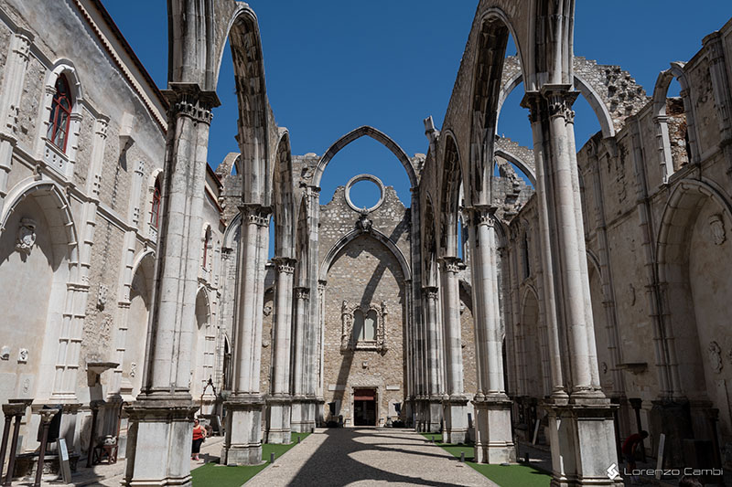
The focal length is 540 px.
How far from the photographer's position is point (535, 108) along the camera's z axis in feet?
27.7

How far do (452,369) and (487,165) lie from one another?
6565mm

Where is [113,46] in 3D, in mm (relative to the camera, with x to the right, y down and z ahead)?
(-6170, -4820, 13125)

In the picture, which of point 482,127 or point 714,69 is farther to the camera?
point 482,127

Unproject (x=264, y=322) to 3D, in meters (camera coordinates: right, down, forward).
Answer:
(-4.93, 3.83, 26.22)

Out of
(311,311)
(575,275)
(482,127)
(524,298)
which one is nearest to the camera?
(575,275)

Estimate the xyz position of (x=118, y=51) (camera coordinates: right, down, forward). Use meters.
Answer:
(-6.18, -4.80, 13.45)

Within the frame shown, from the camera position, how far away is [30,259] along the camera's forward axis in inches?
415

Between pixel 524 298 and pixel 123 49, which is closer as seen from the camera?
pixel 123 49

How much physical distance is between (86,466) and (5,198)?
19.0ft

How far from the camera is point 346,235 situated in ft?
86.0

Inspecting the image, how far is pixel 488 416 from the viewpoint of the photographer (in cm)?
1158

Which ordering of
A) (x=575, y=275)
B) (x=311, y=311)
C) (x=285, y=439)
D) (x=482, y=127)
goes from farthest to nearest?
1. (x=311, y=311)
2. (x=285, y=439)
3. (x=482, y=127)
4. (x=575, y=275)

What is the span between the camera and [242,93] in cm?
1252

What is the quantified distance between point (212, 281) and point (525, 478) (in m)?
15.3

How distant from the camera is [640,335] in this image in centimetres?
1288

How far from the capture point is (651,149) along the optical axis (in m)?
12.6

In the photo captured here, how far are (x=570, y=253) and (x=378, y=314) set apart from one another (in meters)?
18.4

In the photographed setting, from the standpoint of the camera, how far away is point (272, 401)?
1623 centimetres

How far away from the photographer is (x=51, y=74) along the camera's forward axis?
10586mm

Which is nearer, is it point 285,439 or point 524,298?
point 285,439

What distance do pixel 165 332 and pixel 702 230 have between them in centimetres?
1072

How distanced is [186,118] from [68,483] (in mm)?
6159
